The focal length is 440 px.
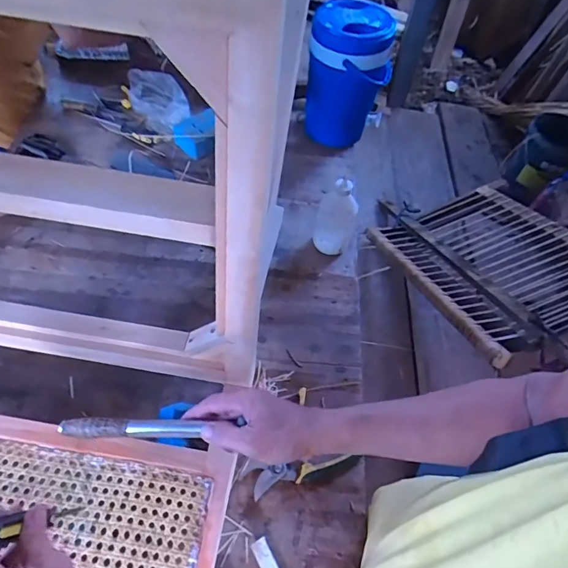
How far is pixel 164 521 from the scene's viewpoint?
0.508 metres

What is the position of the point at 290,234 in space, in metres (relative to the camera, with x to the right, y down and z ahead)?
(0.015, -0.108, 0.986)

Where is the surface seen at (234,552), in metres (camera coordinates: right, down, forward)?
(-0.069, 0.379, 0.593)

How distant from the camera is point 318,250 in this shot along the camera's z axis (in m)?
0.934

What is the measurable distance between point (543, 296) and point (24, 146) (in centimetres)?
159.9

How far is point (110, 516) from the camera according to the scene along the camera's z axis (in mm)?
505

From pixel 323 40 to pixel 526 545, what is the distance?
0.914 m

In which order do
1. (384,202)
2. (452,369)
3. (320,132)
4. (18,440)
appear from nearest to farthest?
(18,440), (320,132), (452,369), (384,202)

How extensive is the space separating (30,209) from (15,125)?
562mm

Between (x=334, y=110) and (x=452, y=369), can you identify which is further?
(x=452, y=369)

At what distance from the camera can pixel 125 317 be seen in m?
0.809

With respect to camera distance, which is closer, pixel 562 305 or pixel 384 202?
pixel 562 305

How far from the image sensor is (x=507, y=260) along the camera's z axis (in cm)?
180.6

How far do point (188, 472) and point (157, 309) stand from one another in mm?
365

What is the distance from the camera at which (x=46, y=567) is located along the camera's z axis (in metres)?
0.336

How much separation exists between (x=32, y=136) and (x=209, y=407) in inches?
32.25

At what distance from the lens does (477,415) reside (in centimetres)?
43.1

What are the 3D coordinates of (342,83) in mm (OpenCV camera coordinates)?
(126, -432, 980)

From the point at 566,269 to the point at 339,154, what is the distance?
1.054 m

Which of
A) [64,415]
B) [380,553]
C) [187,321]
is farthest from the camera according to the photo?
[187,321]

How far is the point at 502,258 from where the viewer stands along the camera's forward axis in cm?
182.6

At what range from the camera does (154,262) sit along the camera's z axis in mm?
861

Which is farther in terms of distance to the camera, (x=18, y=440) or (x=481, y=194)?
(x=481, y=194)
